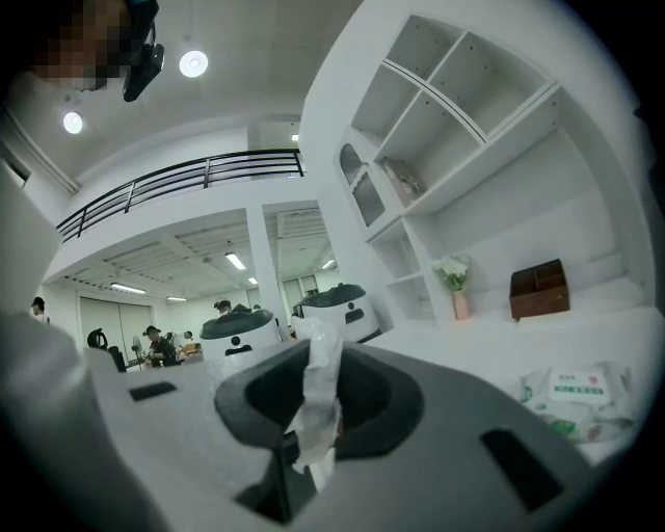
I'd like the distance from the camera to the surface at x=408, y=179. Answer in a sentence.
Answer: Its depth is about 64.7 centimetres.
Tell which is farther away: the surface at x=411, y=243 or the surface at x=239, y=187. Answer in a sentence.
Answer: The surface at x=239, y=187 is deeper.
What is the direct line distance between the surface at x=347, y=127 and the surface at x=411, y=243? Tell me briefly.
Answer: Roughly 77.5 centimetres in a straight line.
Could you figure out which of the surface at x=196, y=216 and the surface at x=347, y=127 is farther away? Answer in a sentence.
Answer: The surface at x=196, y=216 is further.
